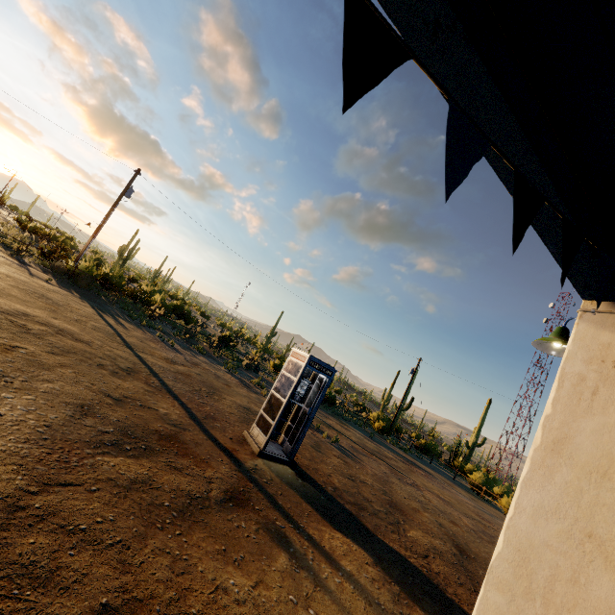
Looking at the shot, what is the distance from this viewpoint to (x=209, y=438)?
691 centimetres

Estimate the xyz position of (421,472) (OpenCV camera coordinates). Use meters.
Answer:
(7.16, 10.36, 19.33)

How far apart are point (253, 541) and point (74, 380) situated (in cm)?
468

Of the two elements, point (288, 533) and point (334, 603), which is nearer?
point (334, 603)

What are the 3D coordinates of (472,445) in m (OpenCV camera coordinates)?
(18.82, 15.75, 35.12)

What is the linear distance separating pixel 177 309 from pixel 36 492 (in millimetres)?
37199

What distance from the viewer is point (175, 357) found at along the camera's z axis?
13414mm

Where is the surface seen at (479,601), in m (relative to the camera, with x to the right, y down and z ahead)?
(1.24, 2.11, 2.21)

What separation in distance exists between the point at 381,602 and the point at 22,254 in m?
22.7

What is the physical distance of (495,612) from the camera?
212 cm

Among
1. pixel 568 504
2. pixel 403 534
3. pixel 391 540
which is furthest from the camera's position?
pixel 403 534

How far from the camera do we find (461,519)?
1191 centimetres

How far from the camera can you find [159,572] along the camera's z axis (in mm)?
2980

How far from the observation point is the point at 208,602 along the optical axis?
2934mm

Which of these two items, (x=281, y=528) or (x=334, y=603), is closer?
(x=334, y=603)

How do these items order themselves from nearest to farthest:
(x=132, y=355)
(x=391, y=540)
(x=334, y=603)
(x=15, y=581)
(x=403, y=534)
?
(x=15, y=581)
(x=334, y=603)
(x=391, y=540)
(x=403, y=534)
(x=132, y=355)

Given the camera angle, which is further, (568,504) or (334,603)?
(334,603)

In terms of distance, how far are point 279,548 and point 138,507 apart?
2019mm

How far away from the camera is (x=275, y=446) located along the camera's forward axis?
821 centimetres

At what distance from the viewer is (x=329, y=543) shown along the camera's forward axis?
16.9ft

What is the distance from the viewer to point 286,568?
13.1 feet

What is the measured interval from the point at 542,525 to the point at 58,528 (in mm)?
4114

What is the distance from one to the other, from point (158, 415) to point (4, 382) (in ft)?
8.68
